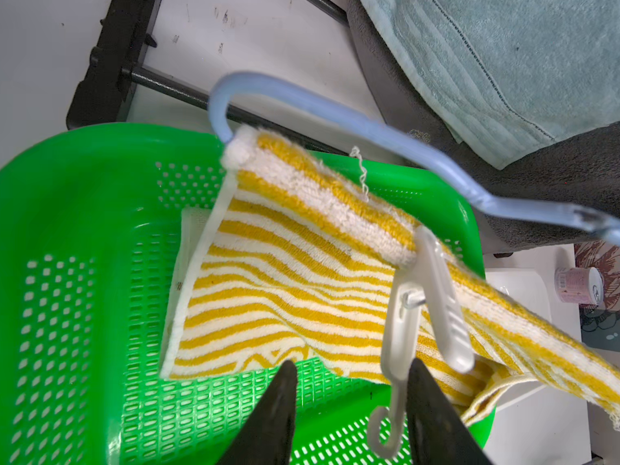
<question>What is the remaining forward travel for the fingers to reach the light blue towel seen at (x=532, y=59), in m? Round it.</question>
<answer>0.19</answer>
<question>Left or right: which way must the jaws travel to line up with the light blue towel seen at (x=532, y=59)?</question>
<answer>right</answer>
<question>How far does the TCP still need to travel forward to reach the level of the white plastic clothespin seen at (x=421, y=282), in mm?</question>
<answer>14</answer>
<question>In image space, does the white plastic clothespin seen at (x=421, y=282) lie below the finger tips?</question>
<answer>no</answer>
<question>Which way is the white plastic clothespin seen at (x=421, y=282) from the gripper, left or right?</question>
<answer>right</answer>
